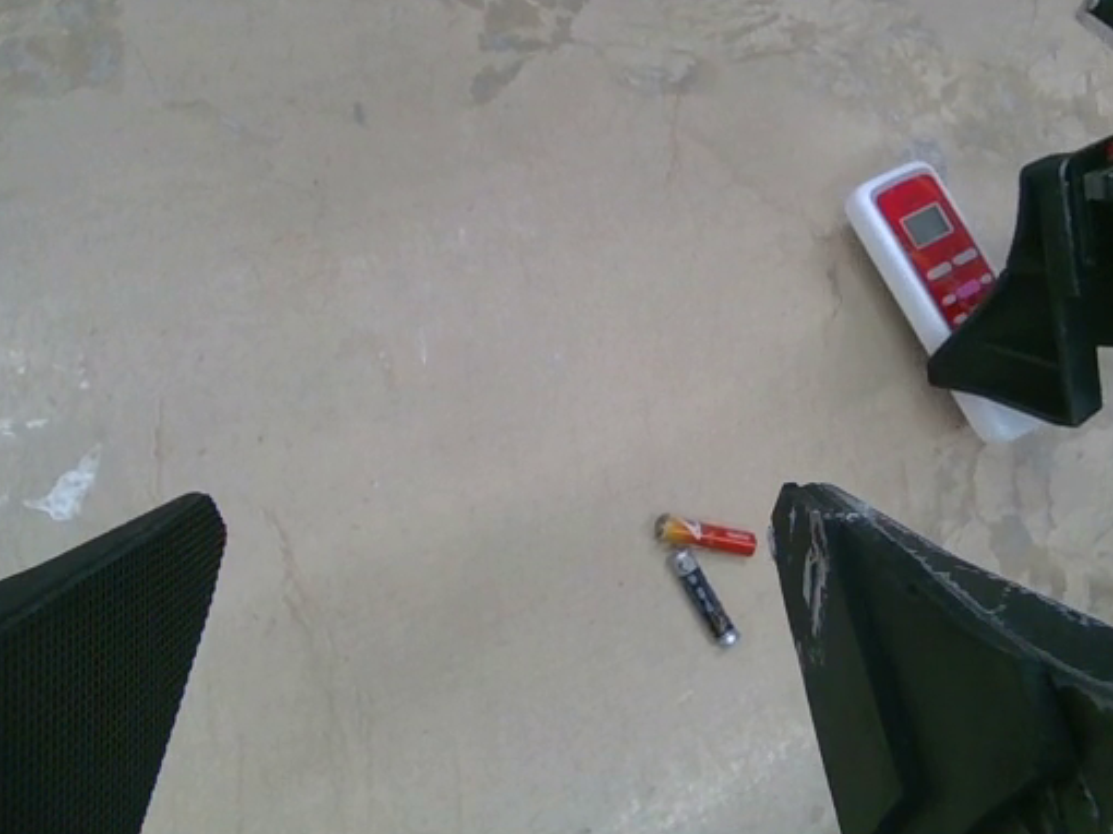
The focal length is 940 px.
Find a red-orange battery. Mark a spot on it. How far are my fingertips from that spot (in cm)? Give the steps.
Where the fingertips would meet: pixel (509, 501), depth ≈ 14.8 cm
Red-orange battery: pixel (684, 533), depth ≈ 38.7 cm
Ahead = object depth - fingertip depth = 38.7 - 14.8 = 23.9 cm
Right of the fingertips ≈ 5.9 cm
Down from the fingertips ≈ 5.3 cm
Distance = sqrt(ahead^2 + right^2 + down^2) = sqrt(23.9^2 + 5.9^2 + 5.3^2) = 25.2 cm
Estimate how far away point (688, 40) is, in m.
0.473
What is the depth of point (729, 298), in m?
0.436
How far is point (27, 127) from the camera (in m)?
0.365
